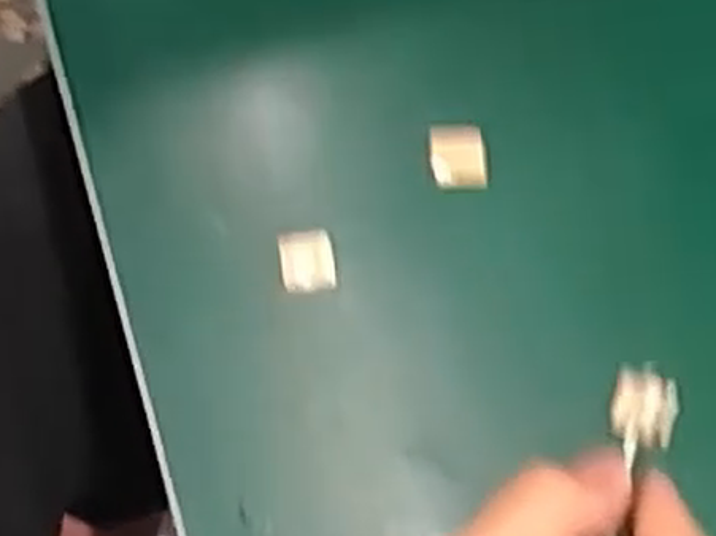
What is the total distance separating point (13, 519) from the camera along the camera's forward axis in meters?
0.513

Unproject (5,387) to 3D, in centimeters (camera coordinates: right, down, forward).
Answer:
(-14.6, 5.0, 50.9)

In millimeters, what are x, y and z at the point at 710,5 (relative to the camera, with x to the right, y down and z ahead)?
(128, -96, 469)

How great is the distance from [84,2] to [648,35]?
235 mm

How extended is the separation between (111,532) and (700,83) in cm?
45.3

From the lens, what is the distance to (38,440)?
1.678 feet

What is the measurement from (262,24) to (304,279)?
0.182 m

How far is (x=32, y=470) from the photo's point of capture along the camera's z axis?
1.682 ft

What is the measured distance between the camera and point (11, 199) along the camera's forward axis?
0.562 metres

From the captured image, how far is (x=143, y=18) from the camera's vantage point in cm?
53.2

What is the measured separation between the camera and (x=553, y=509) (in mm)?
297

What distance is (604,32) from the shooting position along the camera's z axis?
490mm

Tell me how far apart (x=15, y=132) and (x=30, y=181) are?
27 mm

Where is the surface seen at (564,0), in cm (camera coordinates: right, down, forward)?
(7.9, -10.3, 48.9)

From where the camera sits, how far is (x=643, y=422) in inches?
14.14

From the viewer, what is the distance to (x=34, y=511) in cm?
51.6
